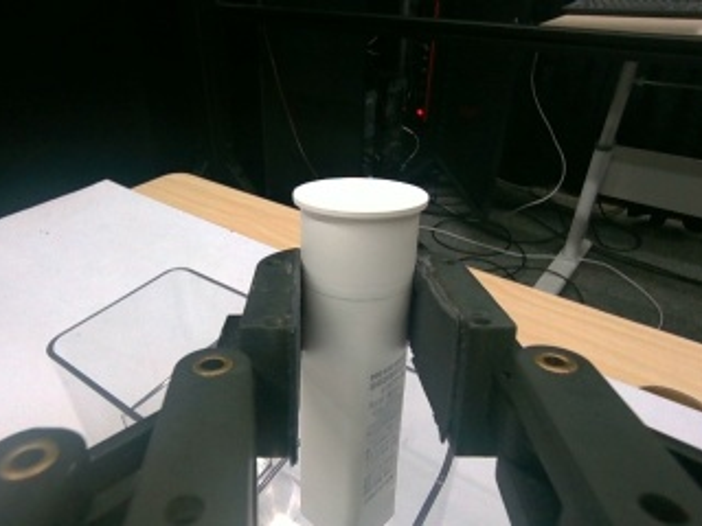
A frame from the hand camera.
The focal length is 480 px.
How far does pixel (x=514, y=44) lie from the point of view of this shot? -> Approx. 858 mm.
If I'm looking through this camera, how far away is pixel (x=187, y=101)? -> Approx. 1192 mm.
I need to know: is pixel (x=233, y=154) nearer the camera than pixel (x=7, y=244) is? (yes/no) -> No.
